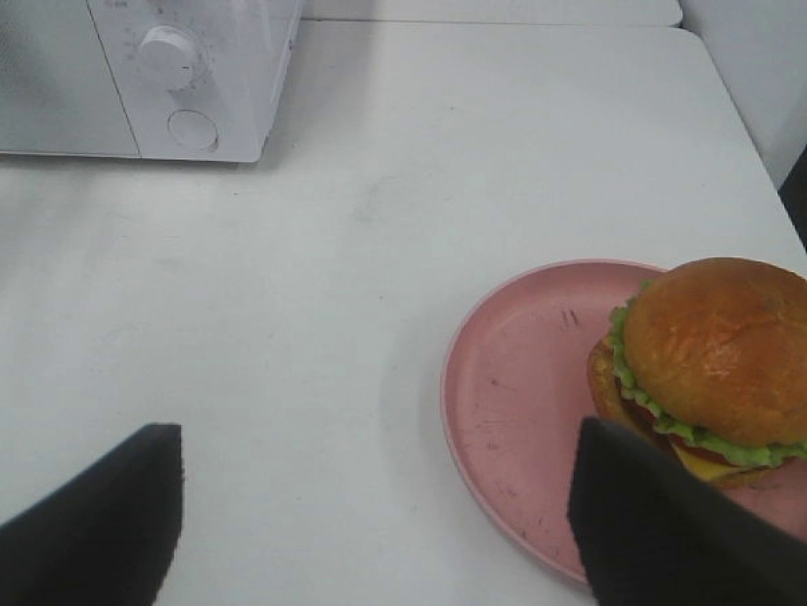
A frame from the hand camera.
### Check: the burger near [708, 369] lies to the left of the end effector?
no

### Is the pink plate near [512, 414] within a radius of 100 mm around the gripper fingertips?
no

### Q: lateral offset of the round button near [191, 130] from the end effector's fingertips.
left: 129 mm

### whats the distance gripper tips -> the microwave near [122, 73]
approximately 422 mm

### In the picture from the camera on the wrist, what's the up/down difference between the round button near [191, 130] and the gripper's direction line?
up: 10 mm

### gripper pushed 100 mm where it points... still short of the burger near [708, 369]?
yes

